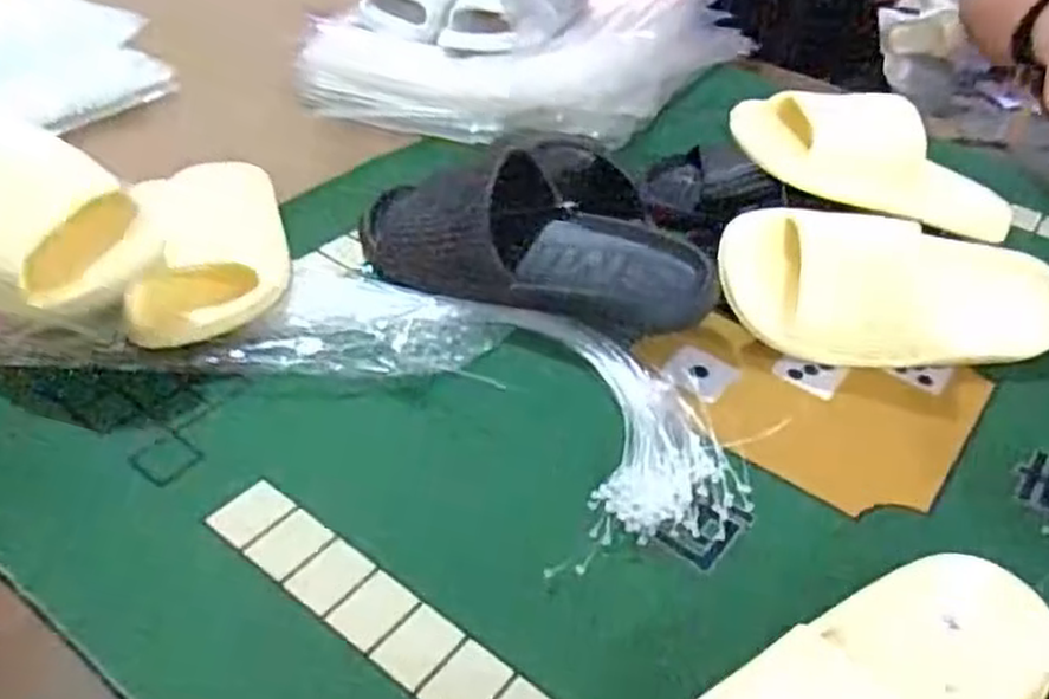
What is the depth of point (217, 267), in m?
0.62
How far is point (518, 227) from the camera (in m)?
0.62
